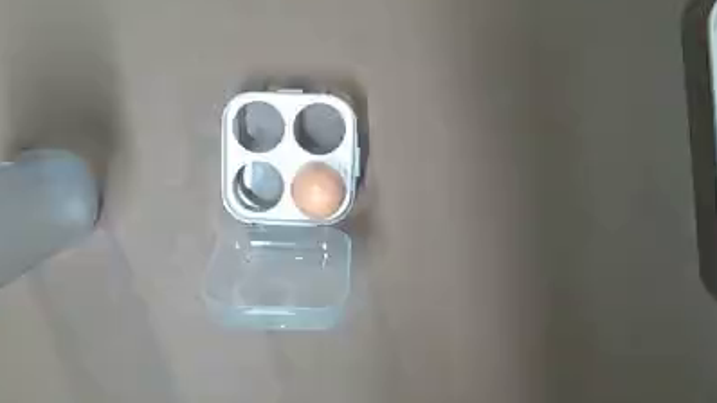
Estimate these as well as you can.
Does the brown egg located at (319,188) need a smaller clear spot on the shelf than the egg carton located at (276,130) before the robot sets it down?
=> yes
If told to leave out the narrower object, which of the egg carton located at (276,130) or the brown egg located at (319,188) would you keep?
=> the egg carton
